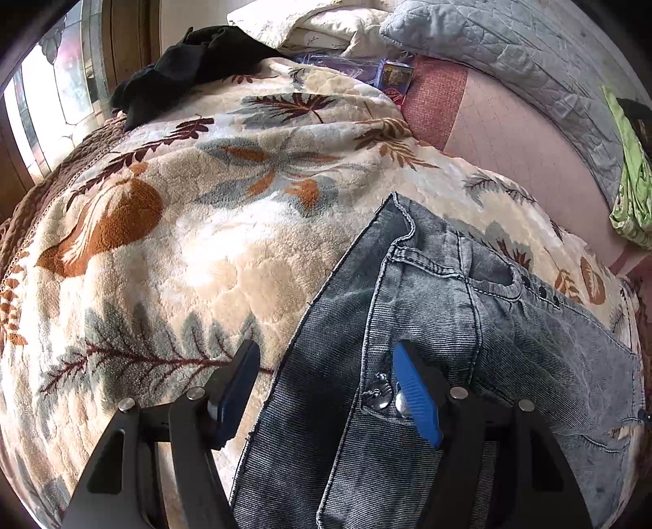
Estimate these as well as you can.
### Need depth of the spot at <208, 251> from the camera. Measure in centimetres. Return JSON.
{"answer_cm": 15.7}

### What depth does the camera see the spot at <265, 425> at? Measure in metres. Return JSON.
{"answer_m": 0.109}

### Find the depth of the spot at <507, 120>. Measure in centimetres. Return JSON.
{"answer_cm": 29.0}

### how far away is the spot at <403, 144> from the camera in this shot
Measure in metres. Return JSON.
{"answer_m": 0.315}

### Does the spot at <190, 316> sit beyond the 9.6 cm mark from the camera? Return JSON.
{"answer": true}

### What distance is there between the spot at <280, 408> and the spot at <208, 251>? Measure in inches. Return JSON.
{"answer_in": 4.4}

